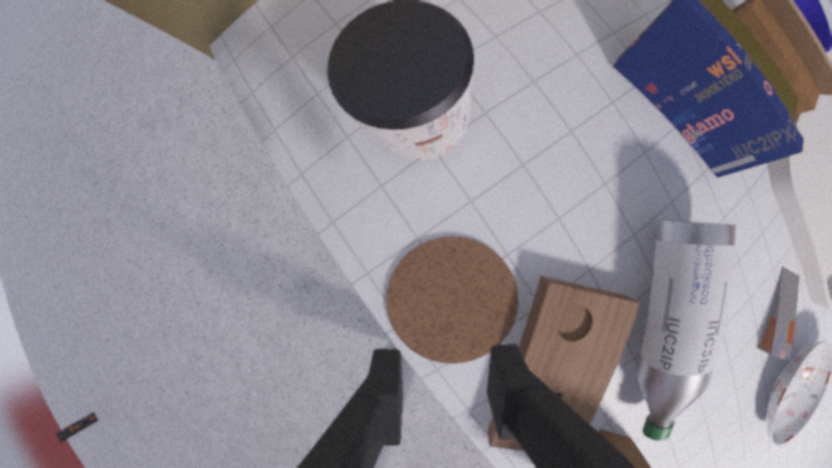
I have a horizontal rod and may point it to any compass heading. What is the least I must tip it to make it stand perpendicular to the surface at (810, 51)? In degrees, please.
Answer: 25 degrees
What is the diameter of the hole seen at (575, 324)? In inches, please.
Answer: 1.1 inches
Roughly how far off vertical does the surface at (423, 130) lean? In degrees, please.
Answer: 1 degree
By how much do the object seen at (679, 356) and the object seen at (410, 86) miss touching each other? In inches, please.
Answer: 6.4 inches
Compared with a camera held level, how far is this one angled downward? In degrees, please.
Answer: 82 degrees
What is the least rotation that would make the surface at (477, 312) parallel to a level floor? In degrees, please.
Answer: 0 degrees
